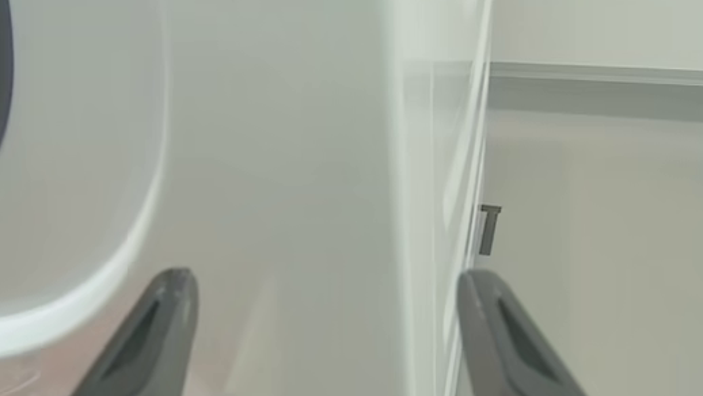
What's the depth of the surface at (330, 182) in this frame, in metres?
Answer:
I'd say 0.21 metres.
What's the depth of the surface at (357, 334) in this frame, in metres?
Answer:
I'd say 0.26 metres.
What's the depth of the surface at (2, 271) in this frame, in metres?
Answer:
I'd say 0.31 metres.
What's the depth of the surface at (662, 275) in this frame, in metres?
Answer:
I'd say 0.66 metres.
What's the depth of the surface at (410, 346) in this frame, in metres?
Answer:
I'd say 0.26 metres.
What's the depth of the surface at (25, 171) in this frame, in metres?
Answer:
I'd say 0.27 metres.
